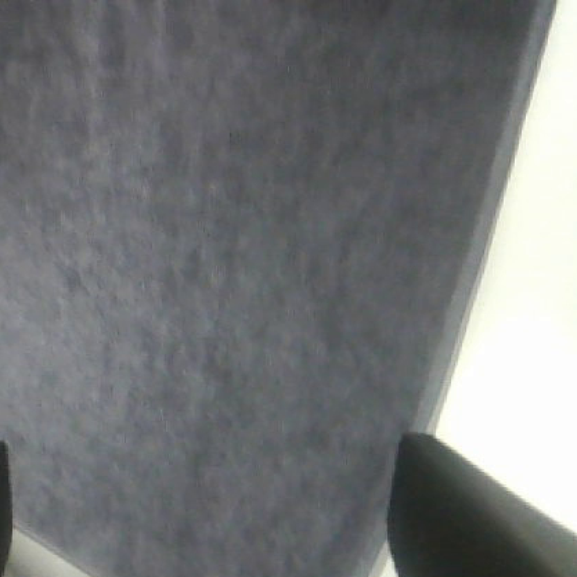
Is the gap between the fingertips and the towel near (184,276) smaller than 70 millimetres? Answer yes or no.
No.
